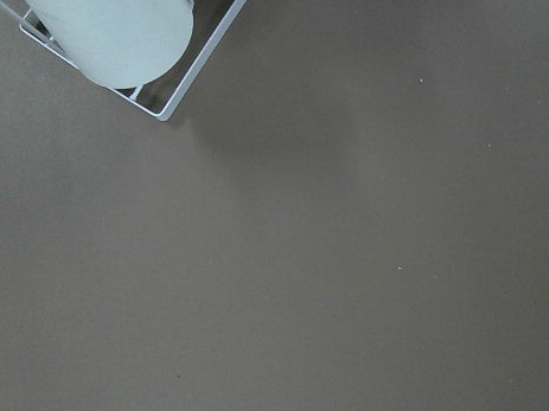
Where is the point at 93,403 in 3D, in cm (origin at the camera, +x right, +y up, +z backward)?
(-12.6, -13.8, -39.3)

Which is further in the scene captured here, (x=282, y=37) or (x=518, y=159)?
(x=282, y=37)

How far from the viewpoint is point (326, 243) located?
1.258 feet

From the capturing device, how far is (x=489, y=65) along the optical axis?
0.38 meters

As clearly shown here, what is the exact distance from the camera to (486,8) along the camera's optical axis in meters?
0.39

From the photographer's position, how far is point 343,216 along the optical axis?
1.260 feet

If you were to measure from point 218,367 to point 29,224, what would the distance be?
17.4cm

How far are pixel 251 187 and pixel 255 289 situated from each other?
72 mm

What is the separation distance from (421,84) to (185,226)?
0.20m

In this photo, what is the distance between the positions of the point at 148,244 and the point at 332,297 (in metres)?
0.14

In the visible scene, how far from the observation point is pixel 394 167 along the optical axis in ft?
1.26

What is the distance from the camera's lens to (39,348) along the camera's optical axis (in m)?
0.40

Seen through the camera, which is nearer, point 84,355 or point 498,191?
point 498,191

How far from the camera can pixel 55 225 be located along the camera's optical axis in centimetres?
41.0

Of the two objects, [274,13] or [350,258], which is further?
[274,13]

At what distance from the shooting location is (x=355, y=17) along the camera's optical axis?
39.8 centimetres

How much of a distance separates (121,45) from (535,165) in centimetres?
27.7

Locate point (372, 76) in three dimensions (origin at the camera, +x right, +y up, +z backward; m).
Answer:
(0.071, 0.093, -0.392)

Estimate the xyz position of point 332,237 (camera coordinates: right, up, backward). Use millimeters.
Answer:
(41, -22, -383)

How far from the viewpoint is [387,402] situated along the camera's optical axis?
367mm

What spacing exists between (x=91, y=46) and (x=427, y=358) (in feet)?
0.92
